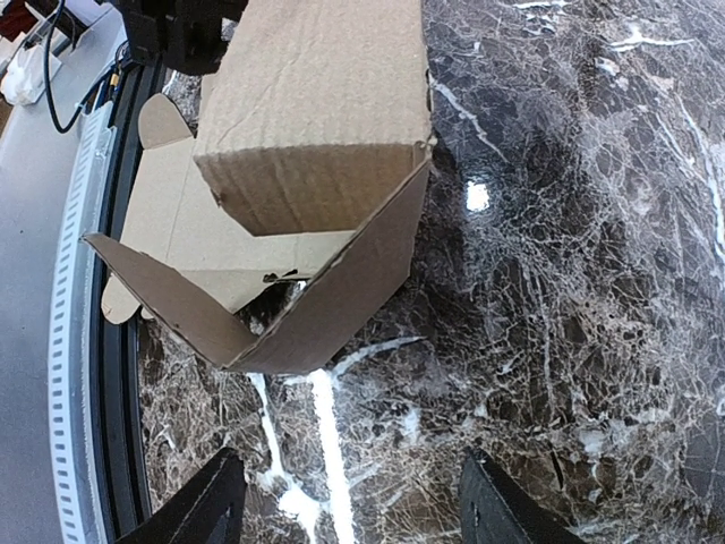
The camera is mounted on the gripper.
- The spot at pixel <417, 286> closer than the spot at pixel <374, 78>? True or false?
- false
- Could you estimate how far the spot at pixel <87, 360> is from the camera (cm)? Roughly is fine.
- 24 cm
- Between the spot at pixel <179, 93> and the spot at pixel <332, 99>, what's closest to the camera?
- the spot at pixel <332, 99>
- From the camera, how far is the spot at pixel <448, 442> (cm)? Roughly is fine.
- 15 cm
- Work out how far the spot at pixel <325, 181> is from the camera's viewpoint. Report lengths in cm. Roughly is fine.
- 10 cm
